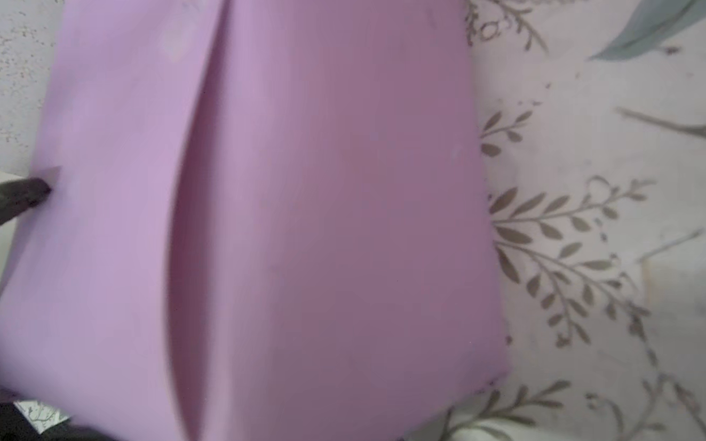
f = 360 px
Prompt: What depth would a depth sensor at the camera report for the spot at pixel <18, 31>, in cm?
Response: About 52.8 cm

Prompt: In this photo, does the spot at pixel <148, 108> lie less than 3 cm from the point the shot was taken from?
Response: No

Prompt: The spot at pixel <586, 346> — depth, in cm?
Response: About 8.0 cm

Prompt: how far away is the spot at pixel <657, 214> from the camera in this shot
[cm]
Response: About 7.7 cm

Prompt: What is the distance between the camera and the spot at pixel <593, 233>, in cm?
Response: About 8.4 cm

